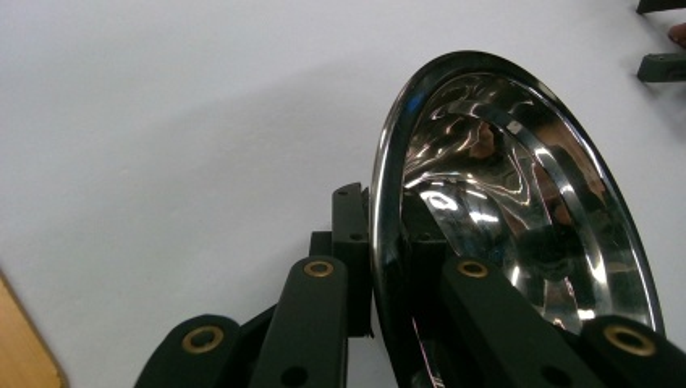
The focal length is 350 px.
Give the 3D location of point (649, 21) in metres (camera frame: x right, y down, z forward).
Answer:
(0.297, -0.167, 0.338)

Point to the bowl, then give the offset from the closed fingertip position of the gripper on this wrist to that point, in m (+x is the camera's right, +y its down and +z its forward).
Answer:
(518, 201), offset (0.074, -0.004, 0.053)

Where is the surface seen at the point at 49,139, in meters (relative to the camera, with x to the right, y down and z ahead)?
(-0.114, -0.021, 0.135)

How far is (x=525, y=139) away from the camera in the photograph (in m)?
0.165

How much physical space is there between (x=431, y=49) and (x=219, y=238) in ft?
0.565

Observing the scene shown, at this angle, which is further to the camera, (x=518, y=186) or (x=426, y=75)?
(x=518, y=186)

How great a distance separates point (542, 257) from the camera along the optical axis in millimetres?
162

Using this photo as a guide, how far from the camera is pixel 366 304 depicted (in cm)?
8.1

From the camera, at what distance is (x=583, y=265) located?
156mm

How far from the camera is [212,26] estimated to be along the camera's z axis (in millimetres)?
173

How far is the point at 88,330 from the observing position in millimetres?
123

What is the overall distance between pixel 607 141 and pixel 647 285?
0.542 ft

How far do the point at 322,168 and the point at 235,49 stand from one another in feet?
0.243

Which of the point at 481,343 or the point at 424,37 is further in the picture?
the point at 424,37

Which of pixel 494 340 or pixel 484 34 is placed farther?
pixel 484 34

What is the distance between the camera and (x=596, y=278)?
0.151 meters

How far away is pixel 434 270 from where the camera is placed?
79 mm

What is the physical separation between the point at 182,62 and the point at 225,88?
22 millimetres
